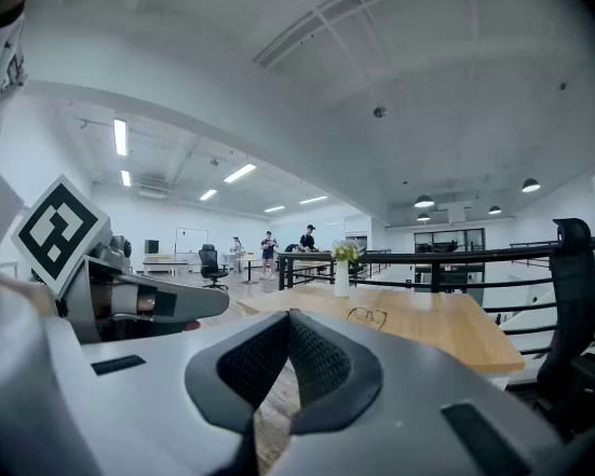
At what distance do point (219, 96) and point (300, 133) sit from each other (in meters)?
1.265

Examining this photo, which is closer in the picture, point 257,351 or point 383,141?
point 257,351

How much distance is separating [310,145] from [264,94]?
3.341ft

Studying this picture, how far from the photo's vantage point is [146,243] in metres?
4.159

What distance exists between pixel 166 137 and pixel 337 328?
4.467 meters

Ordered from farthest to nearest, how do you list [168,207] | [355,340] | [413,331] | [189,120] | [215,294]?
[168,207] → [189,120] → [413,331] → [215,294] → [355,340]

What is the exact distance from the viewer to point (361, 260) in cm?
131.5

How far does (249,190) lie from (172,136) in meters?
3.205

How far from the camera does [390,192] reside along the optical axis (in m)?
4.950

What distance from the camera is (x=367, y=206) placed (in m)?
4.080

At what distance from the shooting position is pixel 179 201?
5.092 metres

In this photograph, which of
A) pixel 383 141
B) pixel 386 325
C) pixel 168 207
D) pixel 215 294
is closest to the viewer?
pixel 215 294

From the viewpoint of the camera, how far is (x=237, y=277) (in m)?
4.916

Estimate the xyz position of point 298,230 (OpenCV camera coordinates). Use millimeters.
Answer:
(40, -268, 5808)

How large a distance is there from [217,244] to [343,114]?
5548mm

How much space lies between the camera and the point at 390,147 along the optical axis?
317.7cm

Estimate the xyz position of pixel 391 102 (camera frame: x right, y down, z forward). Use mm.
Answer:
(1670, -2341, 2094)

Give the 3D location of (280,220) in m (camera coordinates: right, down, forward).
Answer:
(-0.638, -0.637, 5.958)

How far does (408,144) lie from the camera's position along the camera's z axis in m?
2.982

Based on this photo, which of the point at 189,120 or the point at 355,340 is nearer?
the point at 355,340

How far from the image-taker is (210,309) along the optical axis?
13.3 centimetres

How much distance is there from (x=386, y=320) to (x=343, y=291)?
0.395 m

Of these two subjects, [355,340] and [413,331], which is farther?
[413,331]
